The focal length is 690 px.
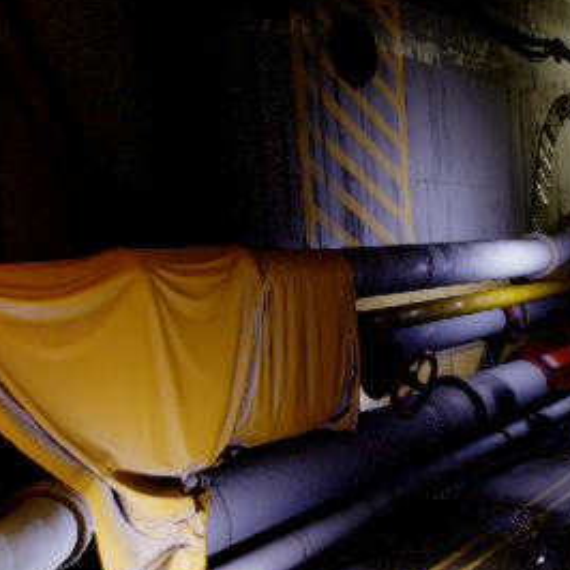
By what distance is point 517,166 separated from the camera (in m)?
11.2

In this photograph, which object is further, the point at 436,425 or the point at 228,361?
the point at 436,425

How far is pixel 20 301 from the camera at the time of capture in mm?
3901

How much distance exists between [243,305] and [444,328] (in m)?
3.73

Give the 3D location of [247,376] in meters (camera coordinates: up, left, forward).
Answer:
(-0.71, 0.27, 5.18)

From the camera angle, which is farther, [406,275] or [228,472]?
[406,275]

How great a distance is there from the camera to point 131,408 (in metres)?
4.40

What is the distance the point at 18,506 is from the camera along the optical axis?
136 inches

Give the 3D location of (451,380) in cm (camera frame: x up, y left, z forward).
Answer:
(-113, -194, 779)

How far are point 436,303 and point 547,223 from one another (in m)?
5.55

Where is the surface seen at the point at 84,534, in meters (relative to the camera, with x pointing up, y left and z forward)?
(-1.31, 1.03, 3.55)

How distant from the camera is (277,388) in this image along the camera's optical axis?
5.54 m

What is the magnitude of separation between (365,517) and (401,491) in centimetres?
55

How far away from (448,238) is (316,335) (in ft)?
14.7

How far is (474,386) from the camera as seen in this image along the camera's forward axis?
301 inches

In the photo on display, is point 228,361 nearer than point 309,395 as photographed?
Yes

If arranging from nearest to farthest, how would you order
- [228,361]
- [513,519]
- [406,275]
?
[228,361]
[513,519]
[406,275]

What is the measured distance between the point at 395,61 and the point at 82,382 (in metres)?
6.40

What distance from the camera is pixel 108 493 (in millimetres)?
4014

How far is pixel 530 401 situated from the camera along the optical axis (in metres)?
8.52

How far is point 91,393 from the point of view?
13.7 feet

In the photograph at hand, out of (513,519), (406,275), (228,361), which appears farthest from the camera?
(406,275)

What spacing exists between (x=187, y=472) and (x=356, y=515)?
4.99 ft
